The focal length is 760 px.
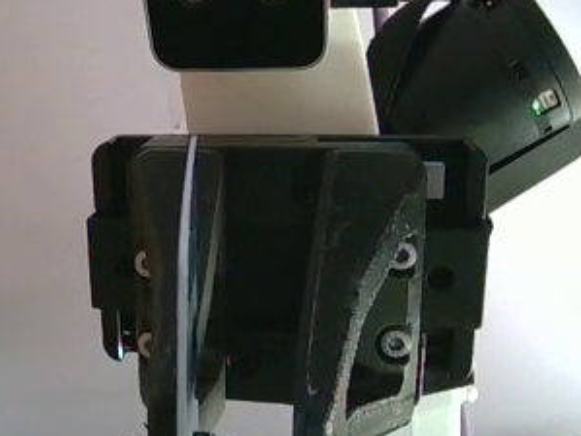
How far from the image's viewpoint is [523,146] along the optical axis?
269 millimetres

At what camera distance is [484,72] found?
25.6cm

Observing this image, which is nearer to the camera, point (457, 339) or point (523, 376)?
point (457, 339)

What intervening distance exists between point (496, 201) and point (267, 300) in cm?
12.9

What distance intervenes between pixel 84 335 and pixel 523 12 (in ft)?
2.021

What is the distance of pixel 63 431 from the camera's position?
0.802 meters

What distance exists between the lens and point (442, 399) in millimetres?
357

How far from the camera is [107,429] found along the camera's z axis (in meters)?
0.807

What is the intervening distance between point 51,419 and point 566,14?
0.645 meters

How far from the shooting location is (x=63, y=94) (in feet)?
2.245

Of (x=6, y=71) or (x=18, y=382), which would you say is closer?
(x=6, y=71)

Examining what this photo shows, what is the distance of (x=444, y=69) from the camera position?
259 millimetres

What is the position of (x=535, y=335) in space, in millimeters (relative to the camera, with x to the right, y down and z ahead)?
(247, 120, 825)

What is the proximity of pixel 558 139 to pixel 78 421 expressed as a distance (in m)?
0.661

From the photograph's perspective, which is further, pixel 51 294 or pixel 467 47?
pixel 51 294

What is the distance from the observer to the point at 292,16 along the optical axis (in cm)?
17.6

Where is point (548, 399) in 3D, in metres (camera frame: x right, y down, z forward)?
(0.269, 0.192, 0.854)
